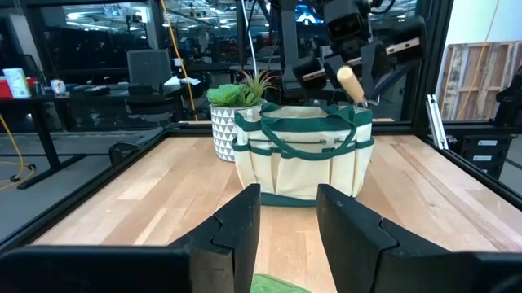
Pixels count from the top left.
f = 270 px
The beige bag at (303, 159) lies to the gripper's right.
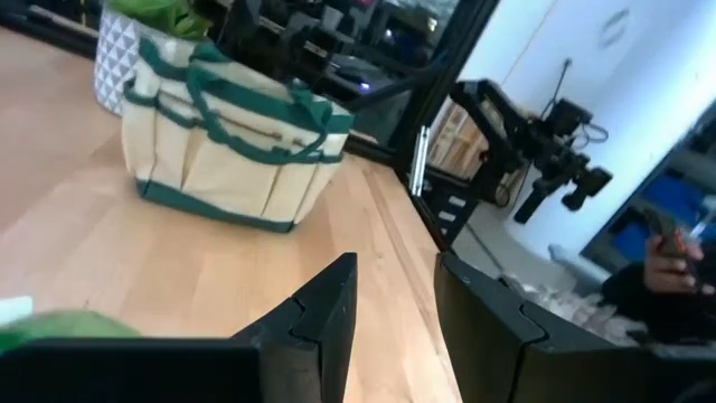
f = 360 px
The bag at (229, 151) lies to the gripper's left.
